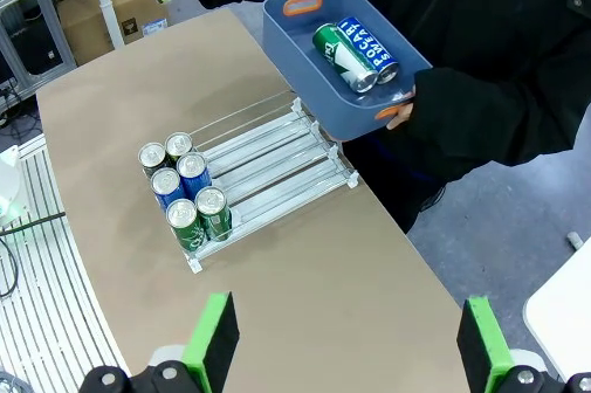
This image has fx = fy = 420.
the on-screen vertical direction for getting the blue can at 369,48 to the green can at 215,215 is down
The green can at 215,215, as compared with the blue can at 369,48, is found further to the left in the image.
